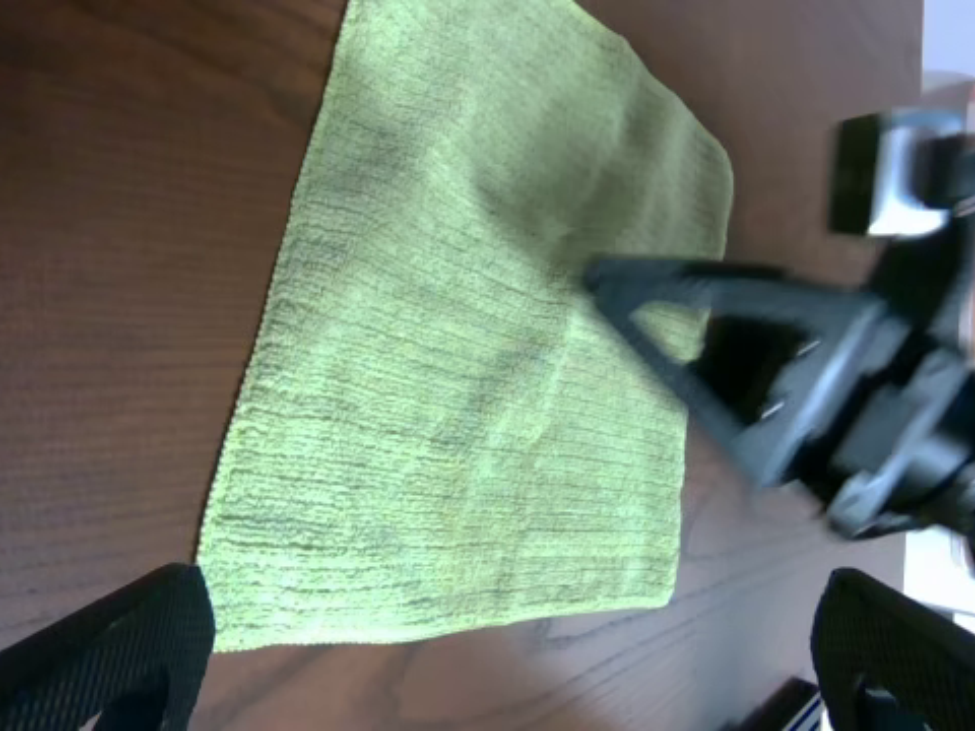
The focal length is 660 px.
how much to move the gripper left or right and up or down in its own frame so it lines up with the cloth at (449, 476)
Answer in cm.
left 2.5 cm, down 9.9 cm
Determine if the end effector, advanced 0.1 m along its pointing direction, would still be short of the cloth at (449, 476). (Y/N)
Y
